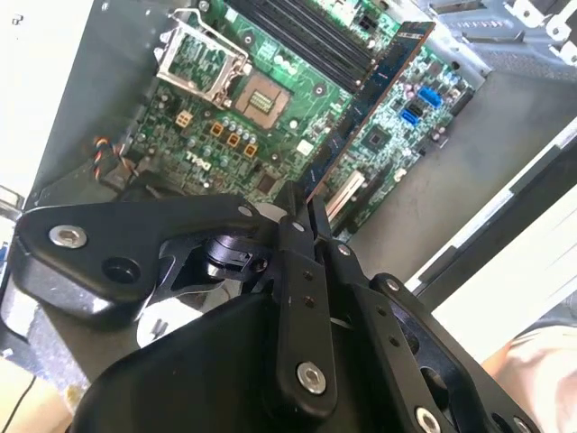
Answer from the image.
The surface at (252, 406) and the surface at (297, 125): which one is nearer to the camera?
The surface at (252, 406)

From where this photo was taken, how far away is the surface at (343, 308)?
9.6 cm

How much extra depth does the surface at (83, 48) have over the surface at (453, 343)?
8.5 cm

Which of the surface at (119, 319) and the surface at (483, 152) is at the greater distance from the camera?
The surface at (483, 152)

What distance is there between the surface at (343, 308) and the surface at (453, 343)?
3.3 cm

